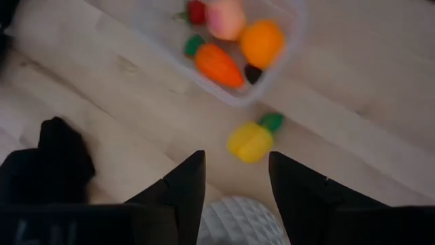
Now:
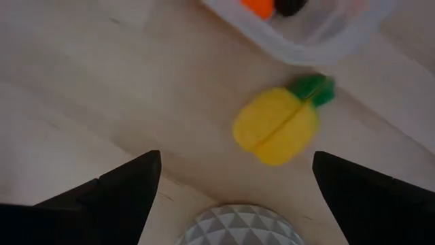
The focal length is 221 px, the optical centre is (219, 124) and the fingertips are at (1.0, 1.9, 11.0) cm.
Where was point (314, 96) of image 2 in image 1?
[267, 123]
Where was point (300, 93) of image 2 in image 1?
[260, 123]
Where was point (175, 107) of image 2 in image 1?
[199, 134]
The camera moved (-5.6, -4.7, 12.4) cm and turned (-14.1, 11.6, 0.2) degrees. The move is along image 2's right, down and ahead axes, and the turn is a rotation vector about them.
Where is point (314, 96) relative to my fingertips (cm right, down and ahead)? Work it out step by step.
Match in image 1: (267, 123)
Lens distortion: small
Corrected for the turn = (267, 123) rotated by (14.1, -11.6, -0.2) degrees = (222, 68)
Shift in x = 222 - 314 = -92 px
Pixels from centre = 222 - 219 = 3 px
Depth = (focal length * move right - pixels from centre * move ahead) / shift = (221 * (-5.6) - 3 * 12.4) / (-92) = (-1237.6 - 37.2) / (-92) = -1274.8 / (-92) = 13.9 cm
Right of the camera = (x - centre x) * depth / focal length = (314 - 219) * 13.9 / 221 = 6.0 cm
Down from the camera = (y - centre y) * depth / focal length = (96 - 124) * 13.9 / 221 = -1.8 cm
From the fingertips = (right, down, depth) - fingertips = (6.0, -1.8, 13.9) - (1.0, 1.9, 11.0) = (5.0, -3.7, 2.9) cm
Would the fingertips close on that exact spot? no
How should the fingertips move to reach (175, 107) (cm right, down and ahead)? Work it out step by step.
Match in image 1: (199, 134)
Lens distortion: small
Corrected for the turn = (199, 134) rotated by (14.1, -11.6, -0.2) degrees = (151, 78)
Shift in y = 78 - 107 = -29 px
Pixels from centre = 78 - 124 = -46 px
Depth = (focal length * move down - pixels from centre * move ahead) / shift = (221 * (-4.7) - (-46) * 12.4) / (-29) = (-1038.7 - (-570.4)) / (-29) = -468.3 / (-29) = 16.1 cm
Right of the camera = (x - centre x) * depth / focal length = (175 - 219) * 16.1 / 221 = -3.2 cm
Down from the camera = (y - centre y) * depth / focal length = (107 - 124) * 16.1 / 221 = -1.2 cm
From the fingertips = (right, down, depth) - fingertips = (-3.2, -1.2, 16.1) - (1.0, 1.9, 11.0) = (-4.2, -3.1, 5.1) cm
Would the fingertips close on that exact spot? no
